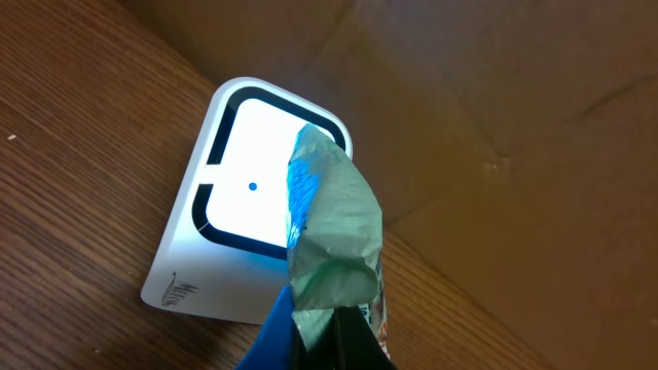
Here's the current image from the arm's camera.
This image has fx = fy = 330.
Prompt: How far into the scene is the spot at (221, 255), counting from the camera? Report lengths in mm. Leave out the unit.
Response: 161

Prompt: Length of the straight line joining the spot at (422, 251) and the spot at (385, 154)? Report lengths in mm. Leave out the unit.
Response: 114

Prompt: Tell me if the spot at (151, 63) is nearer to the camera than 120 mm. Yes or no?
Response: no

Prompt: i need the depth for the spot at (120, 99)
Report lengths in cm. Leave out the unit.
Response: 23.7

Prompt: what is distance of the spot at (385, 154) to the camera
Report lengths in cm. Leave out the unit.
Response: 27.0

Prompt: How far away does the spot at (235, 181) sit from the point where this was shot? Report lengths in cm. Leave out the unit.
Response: 17.0

